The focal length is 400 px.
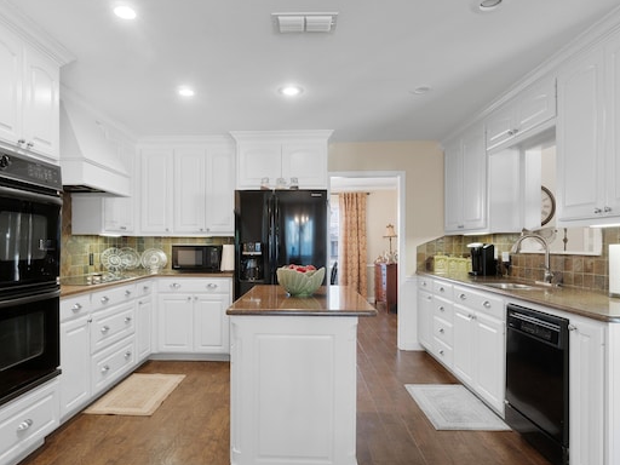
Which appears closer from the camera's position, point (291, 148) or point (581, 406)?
point (581, 406)

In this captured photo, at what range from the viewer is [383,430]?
9.00 ft

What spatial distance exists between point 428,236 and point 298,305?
10.7 ft

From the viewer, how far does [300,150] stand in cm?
442

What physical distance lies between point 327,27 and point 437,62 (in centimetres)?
91

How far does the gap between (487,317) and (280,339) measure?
72.2 inches

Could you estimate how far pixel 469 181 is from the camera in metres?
4.23

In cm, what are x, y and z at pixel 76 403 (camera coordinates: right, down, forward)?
(-167, 123, 281)

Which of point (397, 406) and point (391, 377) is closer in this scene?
point (397, 406)

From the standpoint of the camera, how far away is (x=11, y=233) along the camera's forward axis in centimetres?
203

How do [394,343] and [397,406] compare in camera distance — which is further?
[394,343]

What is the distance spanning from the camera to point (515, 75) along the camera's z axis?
3.02 meters

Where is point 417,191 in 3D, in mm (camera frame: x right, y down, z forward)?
(1286, -491, 4965)

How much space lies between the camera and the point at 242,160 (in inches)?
174

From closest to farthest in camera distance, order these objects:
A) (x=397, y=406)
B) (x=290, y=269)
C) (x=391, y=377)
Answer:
(x=290, y=269) → (x=397, y=406) → (x=391, y=377)

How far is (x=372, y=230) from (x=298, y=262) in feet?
15.7

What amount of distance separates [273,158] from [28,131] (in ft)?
8.27

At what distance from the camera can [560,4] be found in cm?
213

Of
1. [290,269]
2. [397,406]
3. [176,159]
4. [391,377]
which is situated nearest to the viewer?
[290,269]

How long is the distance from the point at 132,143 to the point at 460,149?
3618 millimetres

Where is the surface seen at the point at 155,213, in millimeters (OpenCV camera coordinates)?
(-1781, -217, 4572)

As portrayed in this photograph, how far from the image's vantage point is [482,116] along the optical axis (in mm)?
3864

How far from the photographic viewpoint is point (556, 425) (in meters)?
2.27
